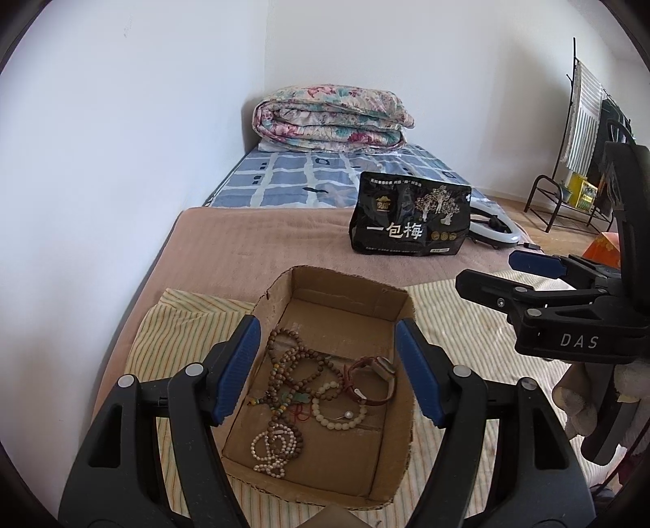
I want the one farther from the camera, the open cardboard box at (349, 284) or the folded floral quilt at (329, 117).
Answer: The folded floral quilt
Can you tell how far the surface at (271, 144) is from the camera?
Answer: 103.2 cm
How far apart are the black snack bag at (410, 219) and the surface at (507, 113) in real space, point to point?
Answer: 184.5 cm
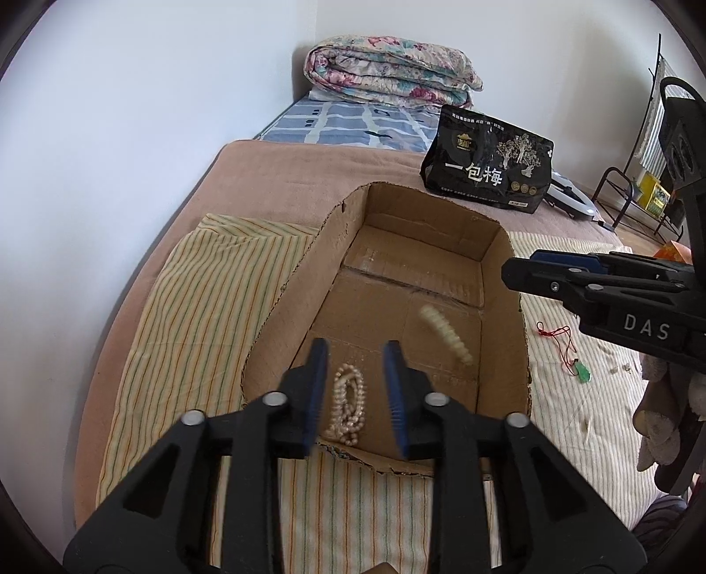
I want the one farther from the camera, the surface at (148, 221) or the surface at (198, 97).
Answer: The surface at (198, 97)
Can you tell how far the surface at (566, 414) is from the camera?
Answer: 18.1 cm
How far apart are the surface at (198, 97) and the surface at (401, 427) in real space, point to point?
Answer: 50.9 cm
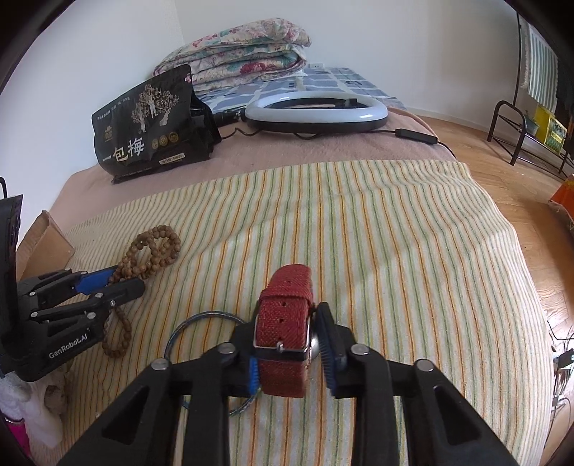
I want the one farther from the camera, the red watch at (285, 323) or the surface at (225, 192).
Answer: The surface at (225, 192)
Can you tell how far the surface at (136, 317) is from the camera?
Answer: 13.9 cm
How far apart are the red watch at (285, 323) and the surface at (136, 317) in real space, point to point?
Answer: 13.6 cm
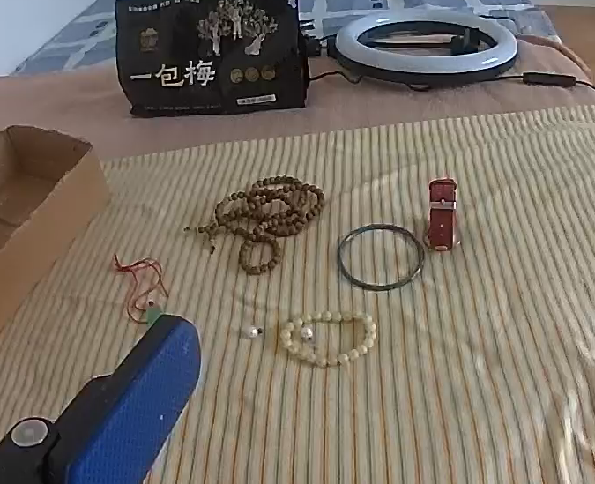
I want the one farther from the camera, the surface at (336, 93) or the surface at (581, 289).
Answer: The surface at (336, 93)
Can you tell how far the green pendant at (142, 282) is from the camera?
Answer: 45.2 cm
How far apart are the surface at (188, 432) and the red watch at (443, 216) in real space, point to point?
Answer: 24.4 cm
